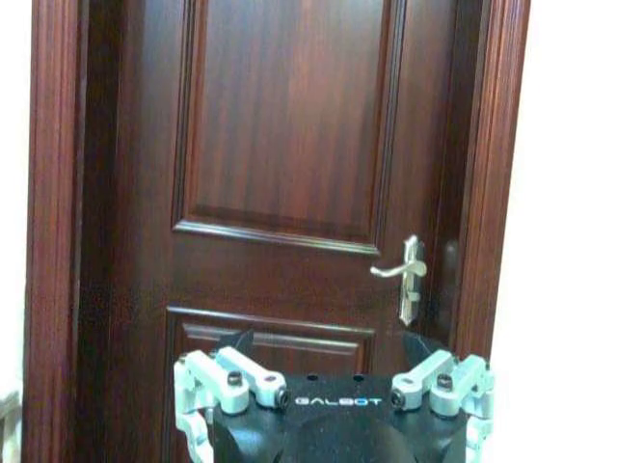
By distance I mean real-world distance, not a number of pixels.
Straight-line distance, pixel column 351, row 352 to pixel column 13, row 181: 29.2 inches.
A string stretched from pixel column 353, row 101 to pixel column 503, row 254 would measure 15.8 inches.
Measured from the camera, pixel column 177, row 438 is 28.9 inches away.
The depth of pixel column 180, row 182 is 28.1 inches.
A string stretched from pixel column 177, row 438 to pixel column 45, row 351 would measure 11.9 inches.
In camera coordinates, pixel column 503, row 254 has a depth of 25.7 inches.
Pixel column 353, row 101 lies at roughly 28.3 inches from the camera.
